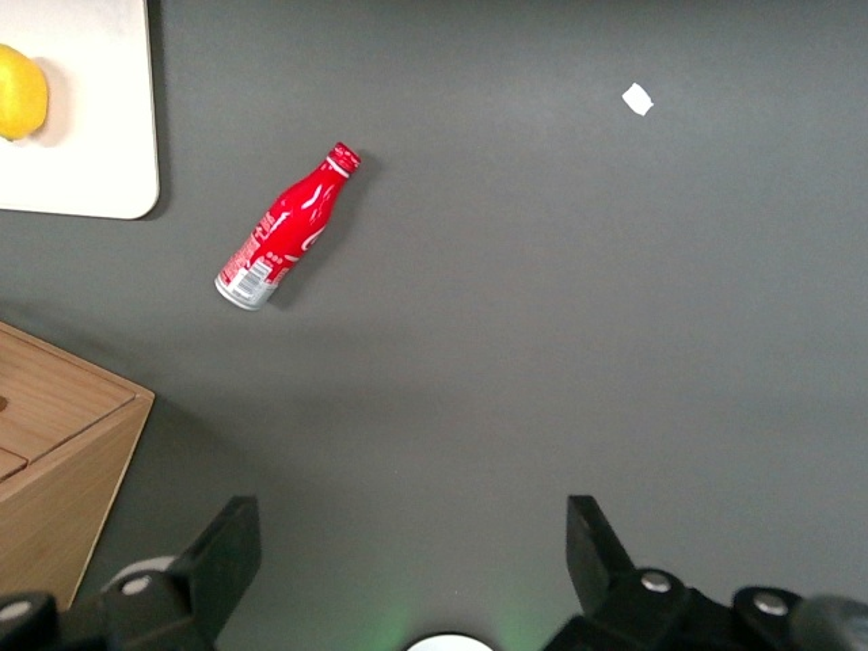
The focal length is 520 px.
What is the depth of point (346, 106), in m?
0.51
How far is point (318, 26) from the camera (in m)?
0.49
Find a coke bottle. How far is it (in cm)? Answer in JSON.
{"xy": [293, 223], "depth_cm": 48.9}
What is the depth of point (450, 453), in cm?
60.3
